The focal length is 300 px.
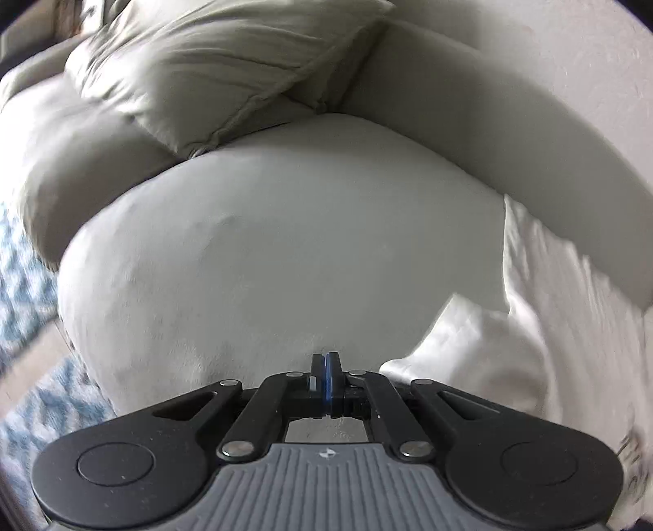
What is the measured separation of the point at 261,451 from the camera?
0.060 m

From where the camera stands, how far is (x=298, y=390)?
0.334 feet

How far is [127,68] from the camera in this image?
424 millimetres

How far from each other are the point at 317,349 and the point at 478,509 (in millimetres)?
211

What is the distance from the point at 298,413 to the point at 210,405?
3.0cm

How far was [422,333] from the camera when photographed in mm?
288

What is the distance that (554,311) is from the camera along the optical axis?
1.239ft

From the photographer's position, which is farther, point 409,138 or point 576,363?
point 409,138

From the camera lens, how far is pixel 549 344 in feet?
1.073

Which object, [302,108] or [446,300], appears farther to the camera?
[302,108]

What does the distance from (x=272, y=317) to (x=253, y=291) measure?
32 mm

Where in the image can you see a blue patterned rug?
[29, 286]

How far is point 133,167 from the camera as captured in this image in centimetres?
39.1

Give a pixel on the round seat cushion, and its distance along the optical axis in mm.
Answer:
(286, 253), 311 mm

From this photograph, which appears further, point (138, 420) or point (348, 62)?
point (348, 62)

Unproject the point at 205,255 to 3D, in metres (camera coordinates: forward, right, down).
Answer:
(0.286, -0.120, -0.029)

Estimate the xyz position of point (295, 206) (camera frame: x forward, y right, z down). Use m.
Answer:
(0.370, -0.039, -0.097)

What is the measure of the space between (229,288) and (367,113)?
553mm

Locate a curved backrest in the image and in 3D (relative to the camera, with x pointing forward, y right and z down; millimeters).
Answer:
(510, 135), at (502, 387, -315)

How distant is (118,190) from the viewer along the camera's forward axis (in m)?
0.372
